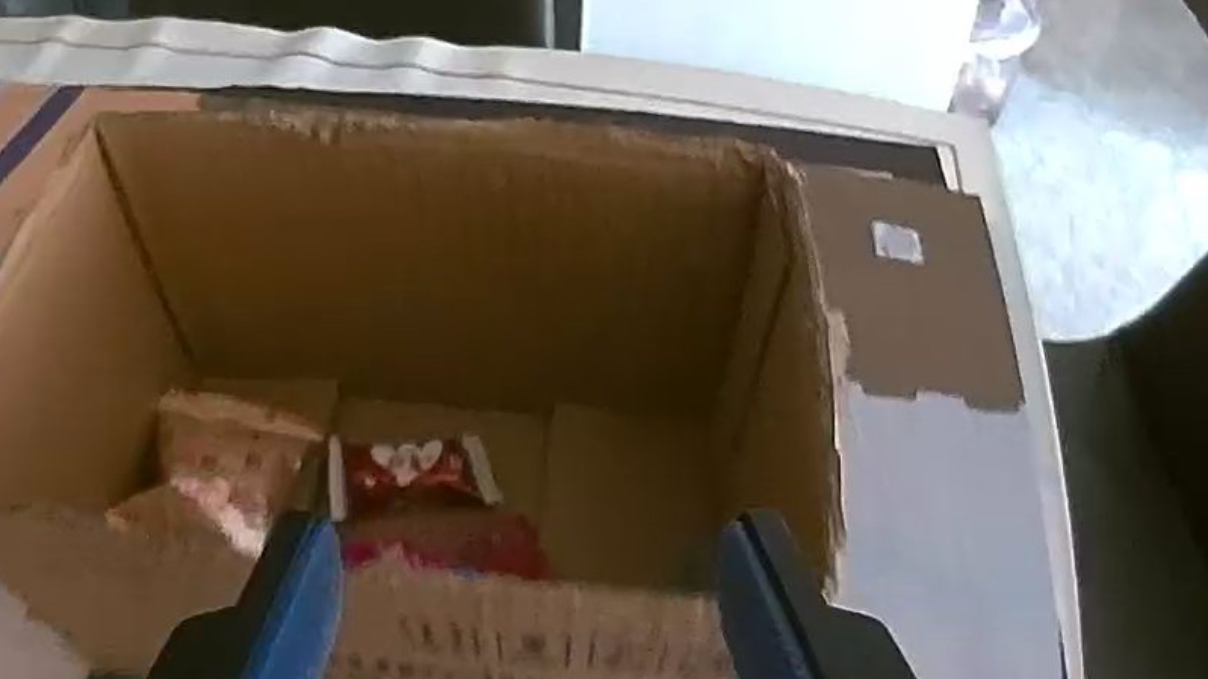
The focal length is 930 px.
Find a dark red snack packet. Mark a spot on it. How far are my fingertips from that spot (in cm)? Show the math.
Where the fingertips would meet: pixel (537, 538), depth ≈ 12.9 cm
Dark red snack packet: pixel (377, 478), depth ≈ 34.6 cm
Forward = object depth − fingertip depth = 34.6 − 12.9 = 21.7 cm
Right of the fingertips ≈ -5.9 cm
Down from the fingertips ≈ 3.8 cm
Straight-line distance = √(forward² + right² + down²) = √(21.7² + (-5.9)² + 3.8²) = 22.8 cm
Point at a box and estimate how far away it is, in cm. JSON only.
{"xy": [611, 300], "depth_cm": 32.7}
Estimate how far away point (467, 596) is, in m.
0.183
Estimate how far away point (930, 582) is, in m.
0.334
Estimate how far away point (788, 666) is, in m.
0.088
